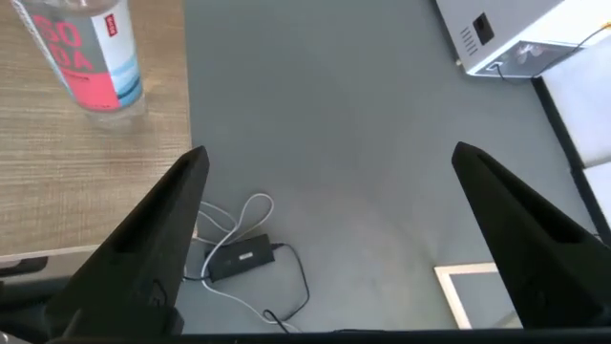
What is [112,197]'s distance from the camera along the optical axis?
28.2 centimetres

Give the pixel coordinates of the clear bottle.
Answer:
(86, 53)

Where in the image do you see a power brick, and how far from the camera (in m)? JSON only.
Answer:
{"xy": [239, 257], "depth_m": 0.975}

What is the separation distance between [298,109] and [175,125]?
3.153 feet

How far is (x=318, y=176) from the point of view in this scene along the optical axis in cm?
119.1

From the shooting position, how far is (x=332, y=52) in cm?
143.0

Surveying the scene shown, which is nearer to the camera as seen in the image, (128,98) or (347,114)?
(128,98)

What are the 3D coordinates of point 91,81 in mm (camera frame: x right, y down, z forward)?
(-154, -64, 222)

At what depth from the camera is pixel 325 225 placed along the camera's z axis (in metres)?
1.13

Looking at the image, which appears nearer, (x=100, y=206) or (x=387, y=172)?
(x=100, y=206)

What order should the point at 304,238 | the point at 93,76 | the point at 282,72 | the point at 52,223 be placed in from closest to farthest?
the point at 93,76
the point at 52,223
the point at 304,238
the point at 282,72

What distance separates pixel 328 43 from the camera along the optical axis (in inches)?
56.58

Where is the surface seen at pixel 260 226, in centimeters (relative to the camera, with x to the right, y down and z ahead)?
(-15.2, 18.6, 104.0)

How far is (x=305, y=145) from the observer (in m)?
1.21

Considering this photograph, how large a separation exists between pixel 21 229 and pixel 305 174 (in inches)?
37.34

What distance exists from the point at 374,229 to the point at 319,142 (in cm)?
40.1

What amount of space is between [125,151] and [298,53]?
3.843ft

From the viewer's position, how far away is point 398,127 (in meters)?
1.44

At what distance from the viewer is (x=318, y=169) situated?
120.1 cm
